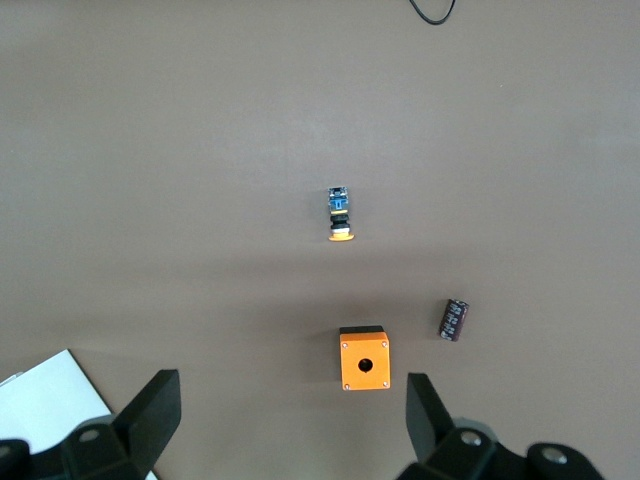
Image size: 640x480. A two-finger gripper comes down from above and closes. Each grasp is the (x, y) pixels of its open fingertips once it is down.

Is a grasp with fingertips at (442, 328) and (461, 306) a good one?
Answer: No

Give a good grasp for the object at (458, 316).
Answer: [[434, 313], [466, 325]]

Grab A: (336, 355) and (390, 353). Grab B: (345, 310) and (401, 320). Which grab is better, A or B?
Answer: A

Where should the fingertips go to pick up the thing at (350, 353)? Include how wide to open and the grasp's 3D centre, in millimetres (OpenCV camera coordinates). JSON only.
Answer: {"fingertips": [[335, 357], [392, 355]], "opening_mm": 90, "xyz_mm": [65, 181, 609]}

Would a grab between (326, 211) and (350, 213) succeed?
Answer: Yes

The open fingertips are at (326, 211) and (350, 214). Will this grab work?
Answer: Yes

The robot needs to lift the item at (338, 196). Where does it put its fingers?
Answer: [[324, 214], [353, 212]]

